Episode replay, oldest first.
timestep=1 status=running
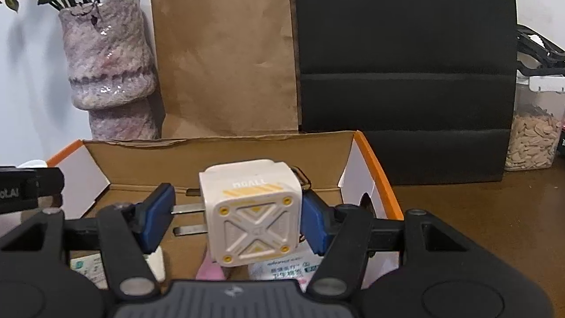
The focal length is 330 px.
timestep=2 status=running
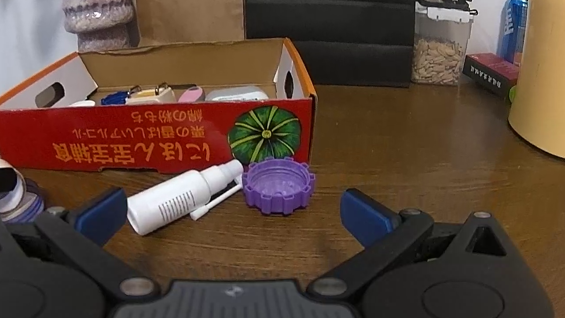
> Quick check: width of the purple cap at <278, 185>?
2.1 inches.
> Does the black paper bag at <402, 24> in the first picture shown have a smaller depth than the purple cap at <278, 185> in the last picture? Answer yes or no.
No.
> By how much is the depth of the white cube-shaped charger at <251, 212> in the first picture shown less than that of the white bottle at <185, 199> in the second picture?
4.2 inches.
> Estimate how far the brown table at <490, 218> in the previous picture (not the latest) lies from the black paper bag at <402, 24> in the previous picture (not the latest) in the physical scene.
8.7 inches.
